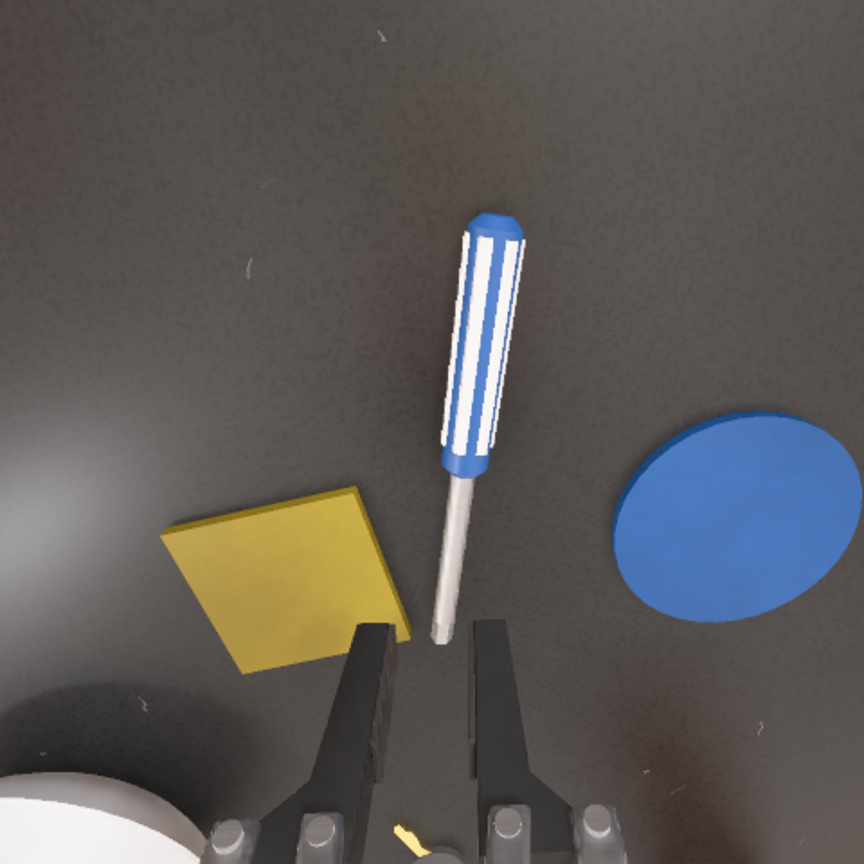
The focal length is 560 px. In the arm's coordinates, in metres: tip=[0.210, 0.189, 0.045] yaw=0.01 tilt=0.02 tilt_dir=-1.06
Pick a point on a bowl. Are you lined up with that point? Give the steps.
Bowl: pixel (53, 827)
Going straight down, the gripper lands at: (439, 517)
Error right in the picture ≈ -0.175 m
Error up in the picture ≈ -0.154 m
Picture right, in the arm's axes = (cos(yaw), sin(yaw)) = (cos(0.01), sin(0.01)) = (1.000, 0.010)
Picture up, in the arm's axes = (-sin(yaw), cos(yaw)) = (-0.010, 1.000)
Move = error right × picture right + error up × picture up = -0.175 × (1.000, 0.010) + (-0.154) × (-0.010, 1.000) = (-0.173, -0.156) m
Goal = tip + move = (0.210, 0.189) + (-0.173, -0.156) = (0.037, 0.033) m
Distance to move = √((-0.173)² + (-0.156)²) = 0.233 m
Lined up (within 0.02 m)? 0.233 ≥ 0.02, so no
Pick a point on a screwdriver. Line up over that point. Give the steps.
Screwdriver: pixel (474, 386)
Going straight down, the gripper lands at: (439, 517)
Error right in the picture ≈ 0.013 m
Error up in the picture ≈ 0.054 m
Picture right, in the arm's axes = (cos(yaw), sin(yaw)) = (cos(0.01), sin(0.01)) = (1.000, 0.010)
Picture up, in the arm's axes = (-sin(yaw), cos(yaw)) = (-0.010, 1.000)
Move = error right × picture right + error up × picture up = 0.013 × (1.000, 0.010) + 0.054 × (-0.010, 1.000) = (0.012, 0.054) m
Goal = tip + move = (0.210, 0.189) + (0.012, 0.054) = (0.222, 0.243) m
Distance to move = √(0.012² + 0.054²) = 0.055 m
Lined up before moving (within 0.02 m)? 0.055 ≥ 0.02, so no
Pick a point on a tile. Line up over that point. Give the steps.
Tile: pixel (288, 578)
Going straight down, the gripper lands at: (439, 517)
Error right in the picture ≈ -0.052 m
Error up in the picture ≈ -0.020 m
Picture right, in the arm's axes = (cos(yaw), sin(yaw)) = (cos(0.01), sin(0.01)) = (1.000, 0.010)
Picture up, in the arm's axes = (-sin(yaw), cos(yaw)) = (-0.010, 1.000)
Move = error right × picture right + error up × picture up = -0.052 × (1.000, 0.010) + (-0.020) × (-0.010, 1.000) = (-0.052, -0.021) m
Goal = tip + move = (0.210, 0.189) + (-0.052, -0.021) = (0.158, 0.168) m
Distance to move = √((-0.052)² + (-0.021)²) = 0.056 m
Lined up before moving (within 0.02 m)? 0.056 ≥ 0.02, so no
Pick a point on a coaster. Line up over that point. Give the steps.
Coaster: pixel (737, 517)
Going straight down, the gripper lands at: (439, 517)
Error right in the picture ≈ 0.102 m
Error up in the picture ≈ 0.000 m
Picture right, in the arm's axes = (cos(yaw), sin(yaw)) = (cos(0.01), sin(0.01)) = (1.000, 0.010)
Picture up, in the arm's axes = (-sin(yaw), cos(yaw)) = (-0.010, 1.000)
Move = error right × picture right + error up × picture up = 0.102 × (1.000, 0.010) + 0.000 × (-0.010, 1.000) = (0.102, 0.001) m
Goal = tip + move = (0.210, 0.189) + (0.102, 0.001) = (0.312, 0.190) m
Distance to move = √(0.102² + 0.001²) = 0.102 m
Lined up before moving (within 0.02 m)? 0.102 ≥ 0.02, so no
